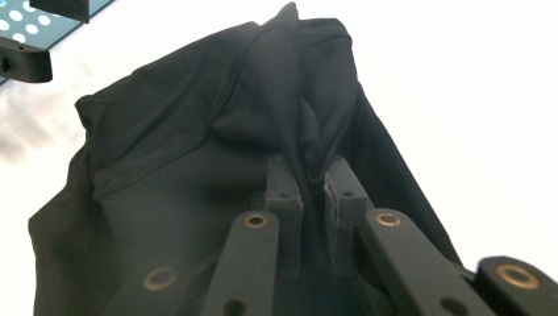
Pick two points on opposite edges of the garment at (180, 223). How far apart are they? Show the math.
Physical size ~ 20.2 cm
Opposite edges: (35, 295), (382, 125)
Size in pixels = sqrt((382 - 35)**2 + (295 - 125)**2) = 386 px
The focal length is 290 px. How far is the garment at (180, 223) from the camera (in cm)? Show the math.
Depth = focal length * physical size / size in pixels = 290 * 20.2 / 386 = 15.2 cm
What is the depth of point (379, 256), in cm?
6.0
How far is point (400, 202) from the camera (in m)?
0.117
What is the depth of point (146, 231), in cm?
14.7
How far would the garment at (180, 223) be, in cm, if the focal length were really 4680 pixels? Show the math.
Depth = focal length * physical size / size in pixels = 4680 * 20.2 / 386 = 244.9 cm
